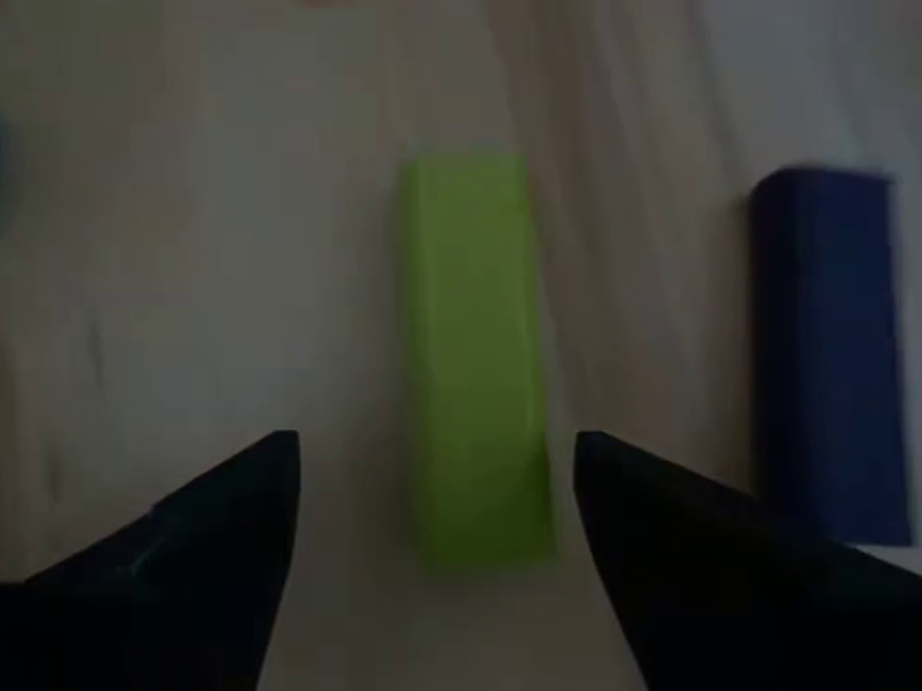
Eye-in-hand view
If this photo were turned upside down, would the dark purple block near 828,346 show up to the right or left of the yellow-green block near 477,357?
left

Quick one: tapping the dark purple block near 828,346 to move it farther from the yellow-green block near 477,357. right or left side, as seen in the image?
left

